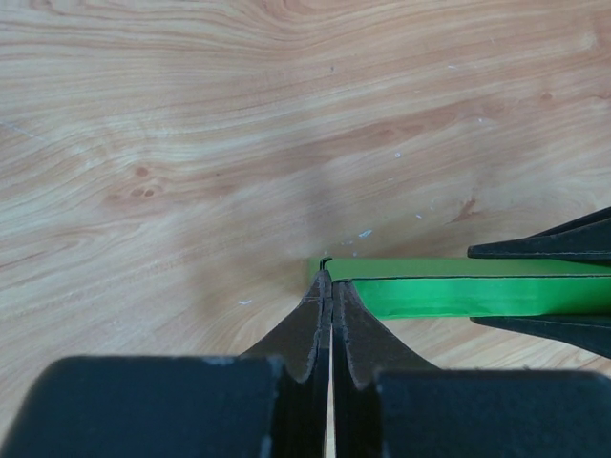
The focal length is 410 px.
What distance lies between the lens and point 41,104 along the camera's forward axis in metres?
0.206

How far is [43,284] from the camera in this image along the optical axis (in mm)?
200

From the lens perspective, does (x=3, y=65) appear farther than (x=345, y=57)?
No

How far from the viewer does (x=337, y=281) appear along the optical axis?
133 mm

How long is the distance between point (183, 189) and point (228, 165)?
0.026m

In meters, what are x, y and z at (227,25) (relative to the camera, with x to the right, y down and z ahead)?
(-0.043, -0.112, 0.231)

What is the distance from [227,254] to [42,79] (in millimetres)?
121

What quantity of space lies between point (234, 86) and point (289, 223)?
0.266 ft

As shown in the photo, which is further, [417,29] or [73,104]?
[417,29]

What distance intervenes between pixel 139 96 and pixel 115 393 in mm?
213

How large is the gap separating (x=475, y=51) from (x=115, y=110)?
227mm

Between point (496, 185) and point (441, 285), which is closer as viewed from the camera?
point (441, 285)

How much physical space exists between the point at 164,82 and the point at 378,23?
0.134 m

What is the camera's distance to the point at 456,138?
0.865ft

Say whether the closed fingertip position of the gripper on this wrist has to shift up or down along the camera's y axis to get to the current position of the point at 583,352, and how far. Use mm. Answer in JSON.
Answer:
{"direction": "down", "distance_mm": 70}

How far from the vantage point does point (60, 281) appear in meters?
0.202

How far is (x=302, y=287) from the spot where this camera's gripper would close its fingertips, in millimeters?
84

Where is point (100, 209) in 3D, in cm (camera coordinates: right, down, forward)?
(-10.0, -1.0, 20.9)

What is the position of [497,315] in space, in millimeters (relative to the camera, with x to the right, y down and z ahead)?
(77, 35, 159)

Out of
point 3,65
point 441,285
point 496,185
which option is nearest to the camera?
point 441,285

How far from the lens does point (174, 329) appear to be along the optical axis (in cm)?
21.3

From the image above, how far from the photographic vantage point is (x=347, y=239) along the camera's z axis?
24.0cm

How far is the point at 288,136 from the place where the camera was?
0.772 feet

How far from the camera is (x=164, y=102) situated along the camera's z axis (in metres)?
0.220

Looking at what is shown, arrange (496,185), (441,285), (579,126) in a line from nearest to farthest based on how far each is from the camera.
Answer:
(441,285)
(496,185)
(579,126)

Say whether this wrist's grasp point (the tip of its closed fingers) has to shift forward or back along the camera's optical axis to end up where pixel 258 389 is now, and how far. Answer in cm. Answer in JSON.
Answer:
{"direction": "back", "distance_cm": 11.7}

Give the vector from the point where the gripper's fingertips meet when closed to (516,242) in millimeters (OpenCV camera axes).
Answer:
(80, -13, 20)
